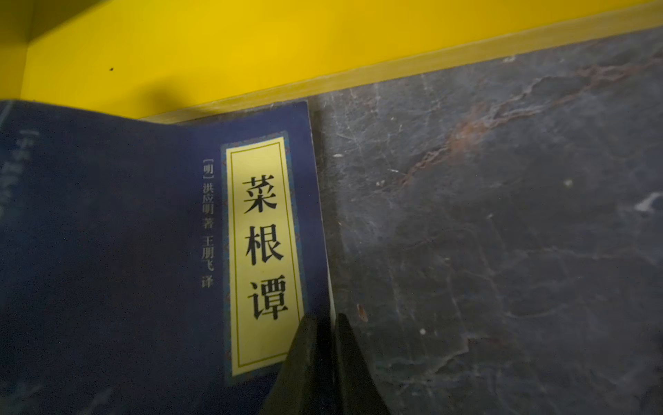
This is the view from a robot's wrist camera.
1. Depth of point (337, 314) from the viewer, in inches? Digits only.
3.8
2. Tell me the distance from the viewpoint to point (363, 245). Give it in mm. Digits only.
102
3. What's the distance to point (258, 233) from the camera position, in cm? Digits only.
11.1
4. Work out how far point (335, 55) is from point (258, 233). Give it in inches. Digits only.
3.3
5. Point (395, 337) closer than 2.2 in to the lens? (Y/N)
N
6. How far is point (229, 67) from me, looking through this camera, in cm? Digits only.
12.7
